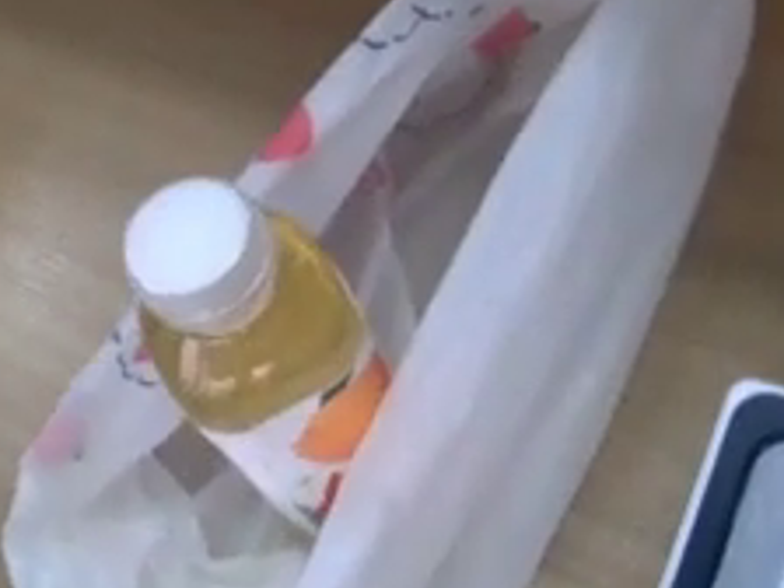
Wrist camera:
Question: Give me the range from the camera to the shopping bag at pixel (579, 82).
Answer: The camera is 37.2 cm from the shopping bag at pixel (579, 82).

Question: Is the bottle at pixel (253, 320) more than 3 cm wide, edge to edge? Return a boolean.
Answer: True

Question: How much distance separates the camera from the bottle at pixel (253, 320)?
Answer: Around 30.4 cm.

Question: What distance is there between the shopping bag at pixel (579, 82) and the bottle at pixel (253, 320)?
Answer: 14.7 cm

